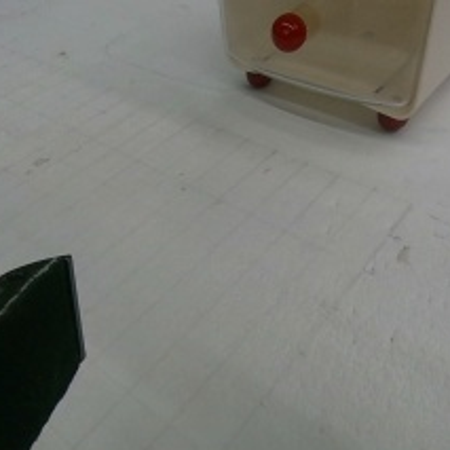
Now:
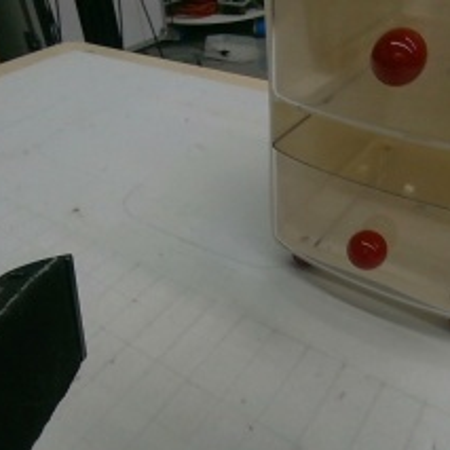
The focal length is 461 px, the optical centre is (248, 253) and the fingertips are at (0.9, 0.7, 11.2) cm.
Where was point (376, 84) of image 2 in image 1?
out of view
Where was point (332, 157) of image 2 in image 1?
out of view
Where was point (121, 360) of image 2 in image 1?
[84, 148]
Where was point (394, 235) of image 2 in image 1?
[315, 24]
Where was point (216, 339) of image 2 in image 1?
[167, 135]
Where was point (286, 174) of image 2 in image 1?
out of view
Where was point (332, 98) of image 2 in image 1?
out of view
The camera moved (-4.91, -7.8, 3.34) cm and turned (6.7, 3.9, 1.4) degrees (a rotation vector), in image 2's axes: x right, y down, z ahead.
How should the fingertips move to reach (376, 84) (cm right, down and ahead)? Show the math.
Same point in image 1: out of view, so can't triangulate
Depth ≈ 17.2 cm
Right of the camera = (x - centre x) · depth / focal length = (376 - 248) · 17.2 / 461 = 4.8 cm
Down from the camera = (y - centre y) · depth / focal length = (84 - 253) · 17.2 / 461 = -6.3 cm
Offset = (right, down, depth) - fingertips = (4.8, -6.3, 17.2) - (0.9, 0.7, 11.2) = (3.9, -7.0, 6.0) cm
Between the fingers? no
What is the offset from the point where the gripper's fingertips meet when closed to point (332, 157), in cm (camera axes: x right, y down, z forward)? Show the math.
Same point in image 1: out of view, so can't triangulate
Depth ≈ 20.1 cm
Right of the camera = (x - centre x) · depth / focal length = (332 - 248) · 20.1 / 461 = 3.7 cm
Down from the camera = (y - centre y) · depth / focal length = (157 - 253) · 20.1 / 461 = -4.2 cm
Offset = (right, down, depth) - fingertips = (3.7, -4.2, 20.1) - (0.9, 0.7, 11.2) = (2.8, -4.9, 8.9) cm
Between the fingers? no
